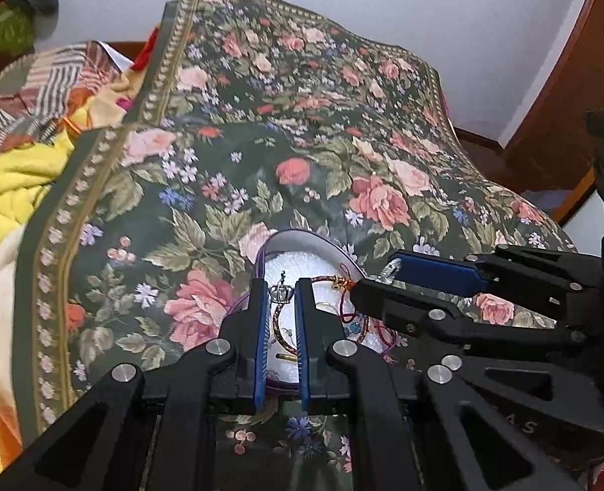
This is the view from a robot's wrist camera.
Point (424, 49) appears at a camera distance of 1.28 meters.
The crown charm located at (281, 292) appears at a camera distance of 0.17 meters.
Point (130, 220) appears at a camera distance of 0.18 meters.
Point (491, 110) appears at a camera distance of 1.66 meters.
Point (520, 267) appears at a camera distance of 0.13 meters.
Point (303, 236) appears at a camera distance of 0.19 meters.
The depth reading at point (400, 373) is 0.08 meters.
